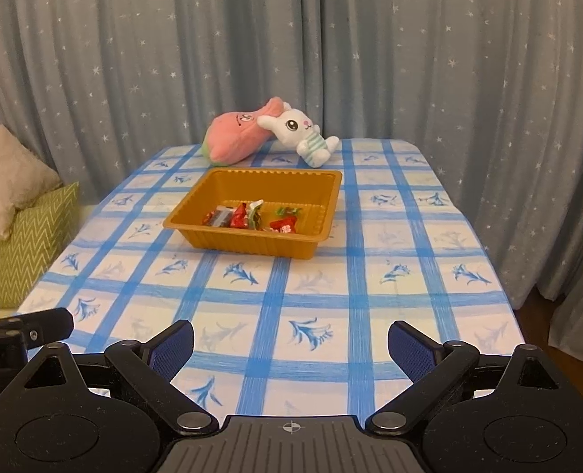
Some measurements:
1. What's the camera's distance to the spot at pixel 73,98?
1.013 meters from the camera.
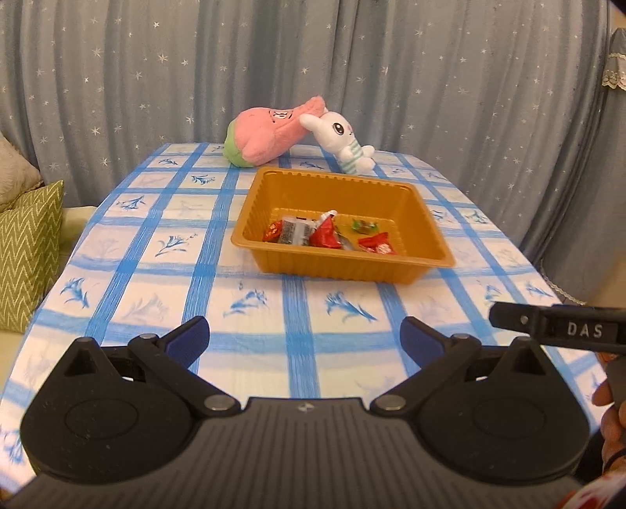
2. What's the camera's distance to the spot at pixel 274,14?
0.649 meters from the camera.
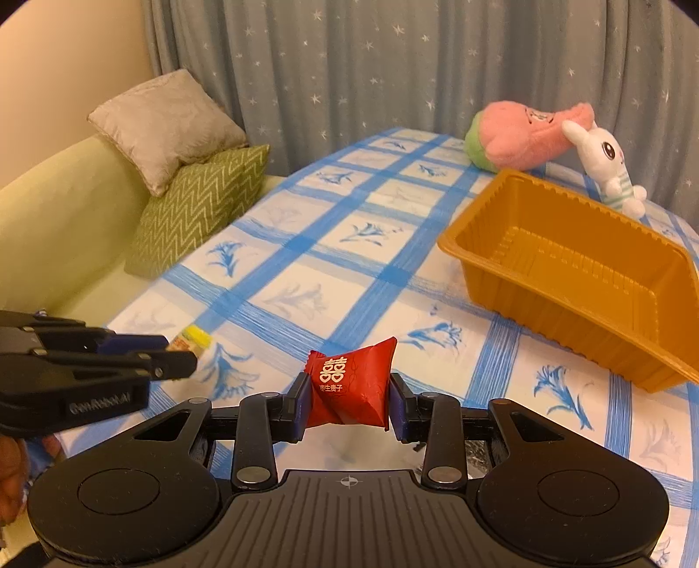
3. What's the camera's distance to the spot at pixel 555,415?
0.193 meters from the camera.
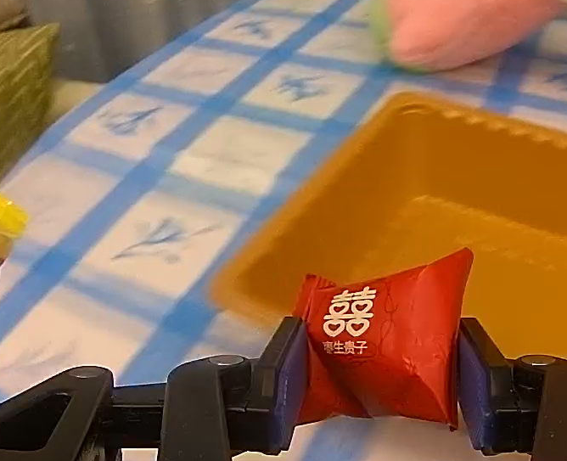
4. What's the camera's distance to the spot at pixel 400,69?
0.591 meters from the camera.
